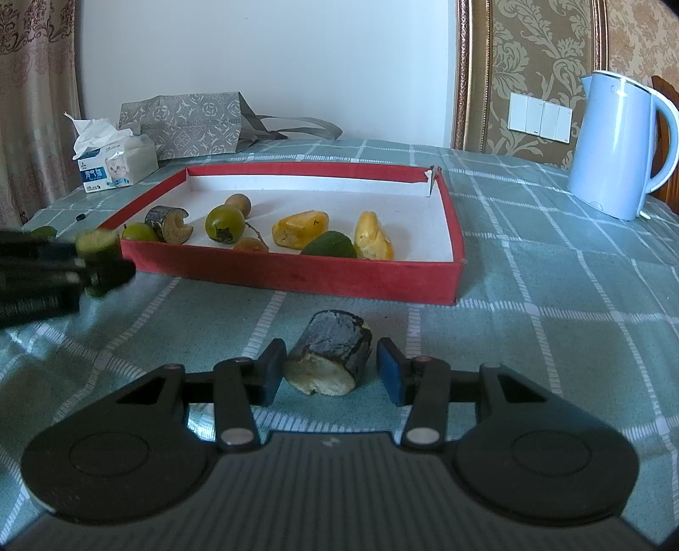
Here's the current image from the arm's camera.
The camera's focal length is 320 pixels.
The width across the dark-skinned chunk works out to 31mm.
From the lens, the worktop is about 206mm away.
